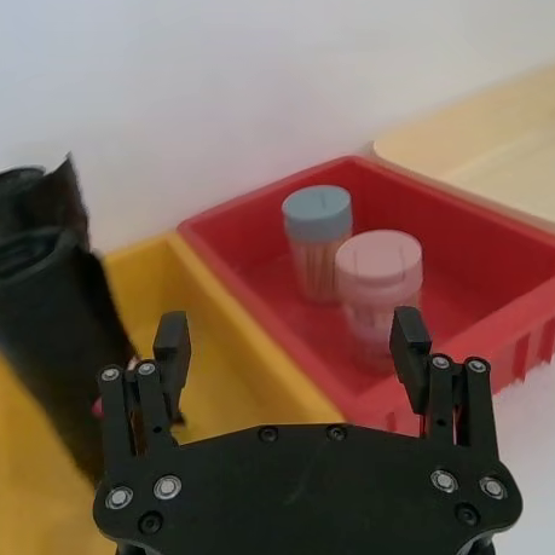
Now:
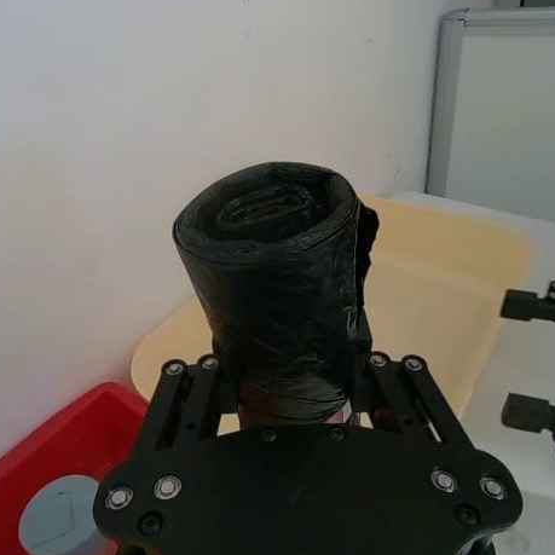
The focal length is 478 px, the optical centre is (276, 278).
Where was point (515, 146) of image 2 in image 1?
out of view
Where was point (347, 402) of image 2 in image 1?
moved
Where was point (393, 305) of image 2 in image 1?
out of view
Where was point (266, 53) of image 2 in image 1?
out of view
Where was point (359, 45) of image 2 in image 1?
out of view
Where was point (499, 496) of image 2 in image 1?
on the gripper
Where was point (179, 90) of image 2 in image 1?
out of view
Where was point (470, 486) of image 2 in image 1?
on the gripper
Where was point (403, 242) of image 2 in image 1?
out of view
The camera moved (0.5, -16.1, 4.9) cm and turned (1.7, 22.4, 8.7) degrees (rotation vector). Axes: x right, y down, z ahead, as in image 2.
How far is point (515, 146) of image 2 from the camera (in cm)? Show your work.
In image 1: out of view, so can't triangulate
Depth ≈ 85.2 cm
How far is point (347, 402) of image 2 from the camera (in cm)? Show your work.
In image 1: it moved, so can't triangulate
Depth ≈ 16.0 cm
